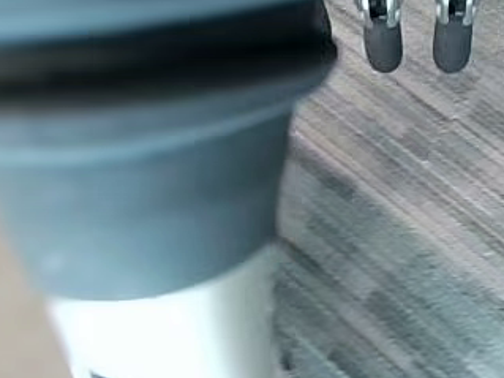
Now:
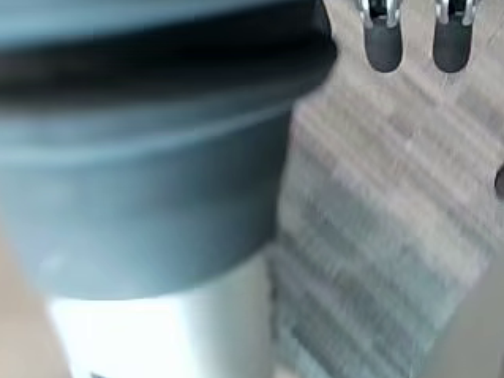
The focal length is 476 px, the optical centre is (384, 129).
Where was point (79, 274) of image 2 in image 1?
on the gripper
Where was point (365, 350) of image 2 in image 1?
[404, 368]
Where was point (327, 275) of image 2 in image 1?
[359, 299]
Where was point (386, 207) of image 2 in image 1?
[411, 227]
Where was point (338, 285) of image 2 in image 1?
[371, 307]
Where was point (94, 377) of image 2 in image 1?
on the gripper
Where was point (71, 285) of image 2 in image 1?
on the gripper
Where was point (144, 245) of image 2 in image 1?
on the gripper
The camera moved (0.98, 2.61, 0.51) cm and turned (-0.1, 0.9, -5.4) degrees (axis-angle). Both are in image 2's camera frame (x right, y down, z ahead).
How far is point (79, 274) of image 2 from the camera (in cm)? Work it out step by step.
Same point in image 1: it moves with the camera, so can't triangulate
Estimated depth ~ 6.5 cm
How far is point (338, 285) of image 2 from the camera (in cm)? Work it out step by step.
Same point in image 1: (371, 307)
Lens distortion: small
Without the rotation = (371, 307) rotated by (0.1, -0.9, 5.4) degrees = (347, 304)
Disparity in y = 304 - 285 = 19 px
Pixels from centre = 304 - 129 = 175 px
Depth = (focal length * move down - pixels from centre * move ahead) / disparity = (476 * 2.61 - 175 * 0.51) / 19 = (1242.36 - 89.25) / 19 = 1153.11 / 19 = 60.7 cm
